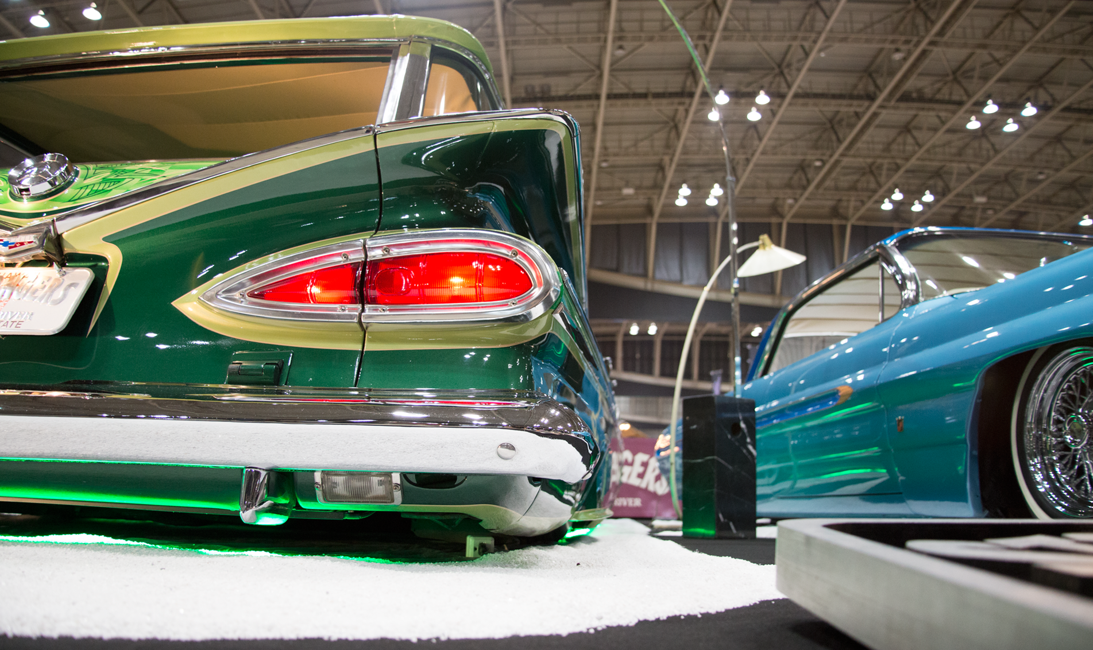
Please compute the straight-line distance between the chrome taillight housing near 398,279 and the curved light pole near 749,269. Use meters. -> roughly 2.76 m
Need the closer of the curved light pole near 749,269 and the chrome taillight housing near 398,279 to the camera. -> The chrome taillight housing is nearer.
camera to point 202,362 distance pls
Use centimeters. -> About 109 cm.
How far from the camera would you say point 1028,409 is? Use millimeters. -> Looks like 1553 mm.
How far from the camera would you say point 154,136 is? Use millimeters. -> It's 1454 mm away.
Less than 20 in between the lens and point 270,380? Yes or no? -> no
